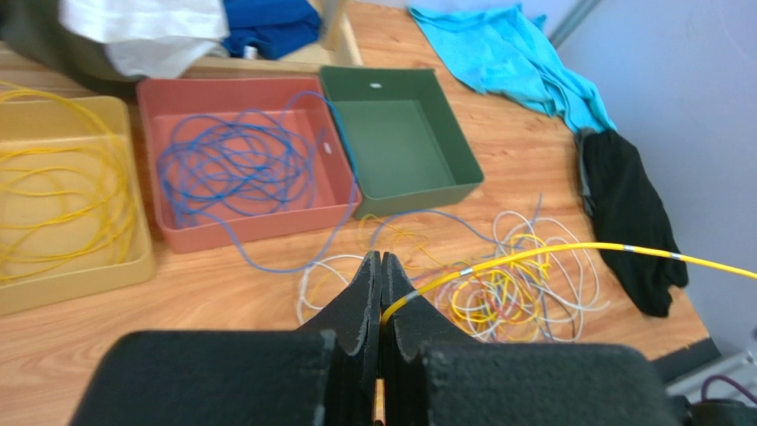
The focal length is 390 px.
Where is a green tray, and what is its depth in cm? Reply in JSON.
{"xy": [418, 197], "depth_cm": 47.9}
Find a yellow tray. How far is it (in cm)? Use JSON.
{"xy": [71, 284], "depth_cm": 31.6}
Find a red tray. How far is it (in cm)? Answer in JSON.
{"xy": [257, 232], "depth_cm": 40.8}
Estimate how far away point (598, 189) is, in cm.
63.8
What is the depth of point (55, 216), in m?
0.366
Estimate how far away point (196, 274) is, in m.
0.390
